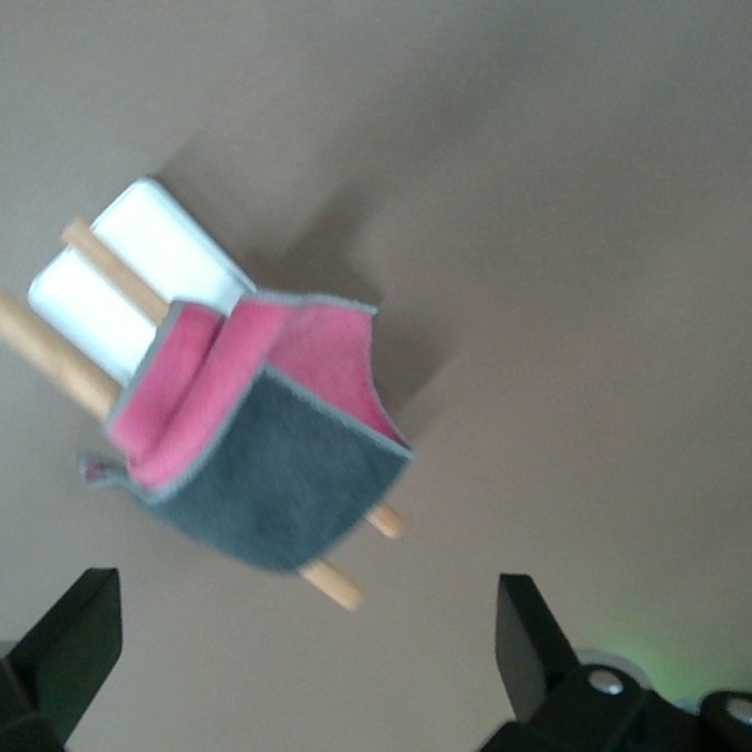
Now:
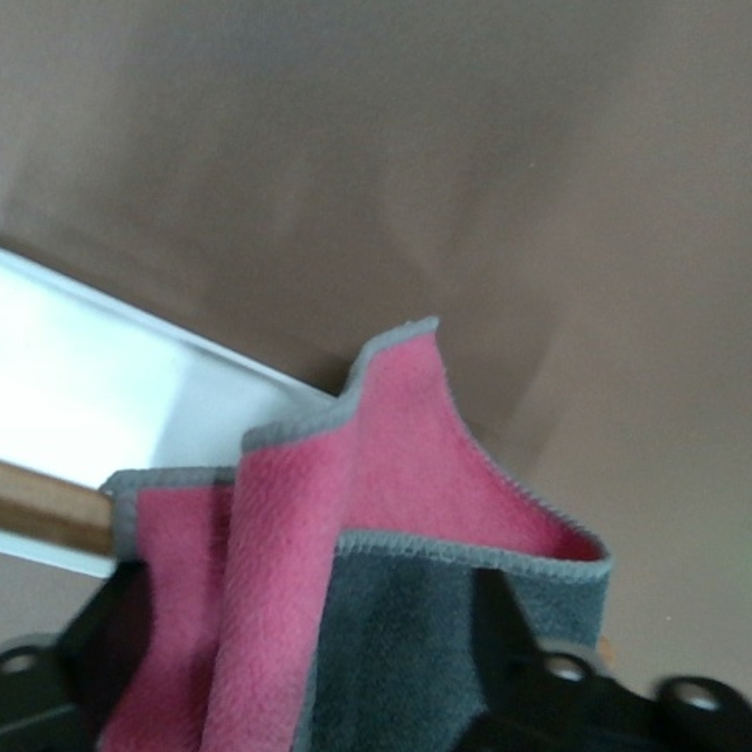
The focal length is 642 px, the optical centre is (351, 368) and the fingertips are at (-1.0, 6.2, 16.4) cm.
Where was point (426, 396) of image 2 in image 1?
[351, 344]
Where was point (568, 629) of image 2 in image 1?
[370, 470]
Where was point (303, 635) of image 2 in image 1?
[239, 388]
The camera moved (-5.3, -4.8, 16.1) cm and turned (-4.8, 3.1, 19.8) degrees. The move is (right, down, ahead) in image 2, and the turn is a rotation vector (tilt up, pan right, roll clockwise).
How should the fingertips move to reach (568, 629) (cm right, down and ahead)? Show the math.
Same point in image 1: (370, 470)
Lens distortion: small
Corrected for the turn = (370, 470) rotated by (4.8, -3.1, -19.8) degrees = (360, 410)
Parallax in y = 410 - 629 = -219 px
Pixels from centre = 410 - 368 = 42 px
Depth = (focal length * move down - pixels from centre * move ahead) / parallax = (642 * (-4.8) - 42 * 16.1) / (-219) = (-3081.6 - 676.2) / (-219) = -3757.8 / (-219) = 17.2 cm
Right of the camera = (x - centre x) * depth / focal length = (568 - 351) * 17.2 / 642 = 5.8 cm
Down from the camera = (y - centre y) * depth / focal length = (629 - 368) * 17.2 / 642 = 7.0 cm
Offset = (right, down, depth) - fingertips = (5.8, 7.0, 17.2) - (-1.0, 6.2, 16.4) = (6.8, 0.8, 0.8) cm
Between the fingers? no
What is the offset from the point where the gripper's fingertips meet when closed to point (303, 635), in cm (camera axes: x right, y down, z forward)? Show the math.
Same point in image 1: (239, 388)
Lens distortion: small
Corrected for the turn = (239, 388) rotated by (4.8, -3.1, -19.8) degrees = (208, 378)
Parallax in y = 378 - 635 = -257 px
Pixels from centre = 378 - 368 = 10 px
Depth = (focal length * move down - pixels from centre * move ahead) / parallax = (642 * (-4.8) - 10 * 16.1) / (-257) = (-3081.6 - 161) / (-257) = -3242.6 / (-257) = 12.6 cm
Right of the camera = (x - centre x) * depth / focal length = (303 - 351) * 12.6 / 642 = -0.9 cm
Down from the camera = (y - centre y) * depth / focal length = (635 - 368) * 12.6 / 642 = 5.2 cm
Offset = (right, down, depth) - fingertips = (-0.9, 5.2, 12.6) - (-1.0, 6.2, 16.4) = (0.1, -1.0, -3.8) cm
Between the fingers? maybe
